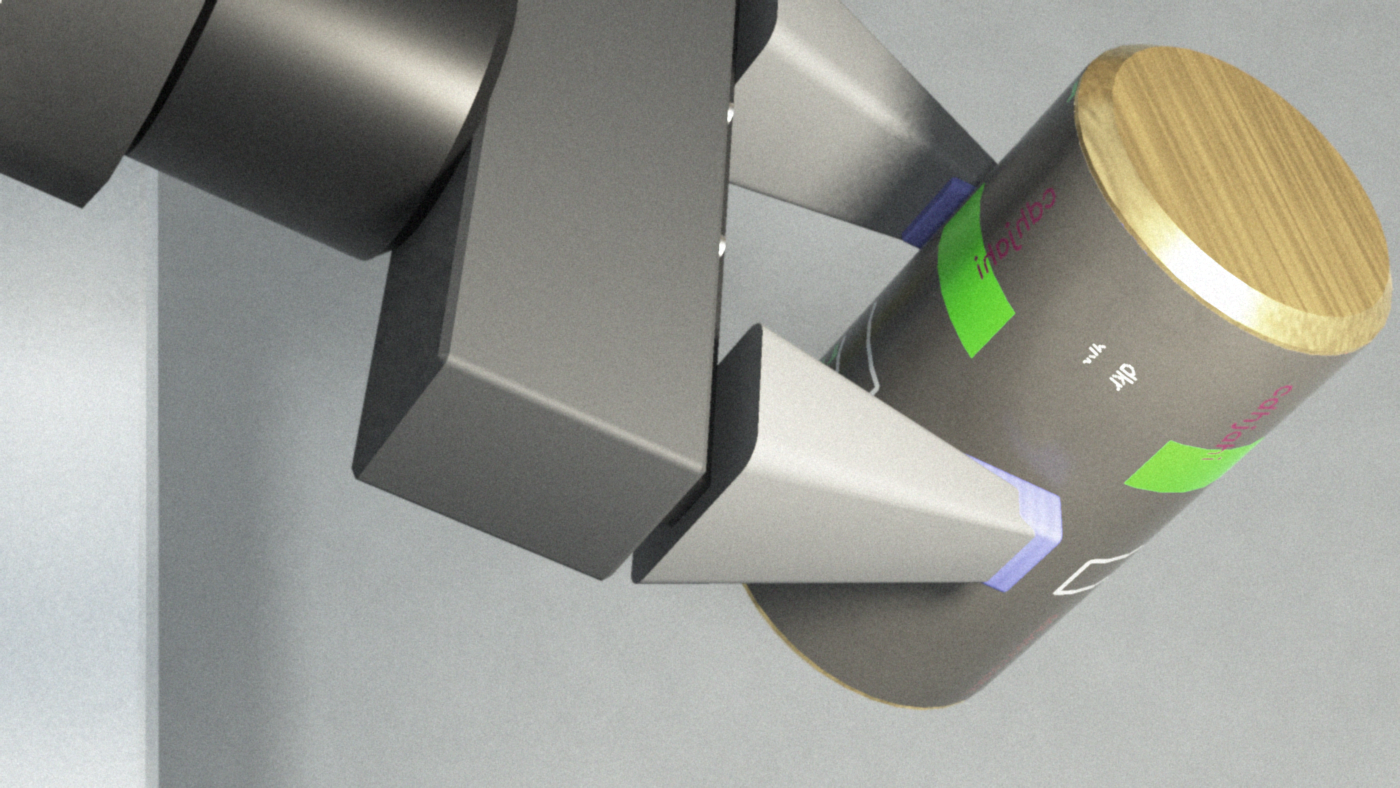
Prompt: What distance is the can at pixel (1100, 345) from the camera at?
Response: Depth: 0.448 meters.

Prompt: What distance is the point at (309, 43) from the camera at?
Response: Depth: 0.421 meters.

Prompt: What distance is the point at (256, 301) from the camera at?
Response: Depth: 1.645 meters.

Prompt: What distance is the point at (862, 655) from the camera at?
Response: Depth: 0.503 meters.

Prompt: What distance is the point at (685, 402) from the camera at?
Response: Depth: 0.420 meters.

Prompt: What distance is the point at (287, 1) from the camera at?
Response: Depth: 0.419 meters.

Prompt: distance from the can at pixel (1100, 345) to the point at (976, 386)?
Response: That's roughly 0.026 meters.

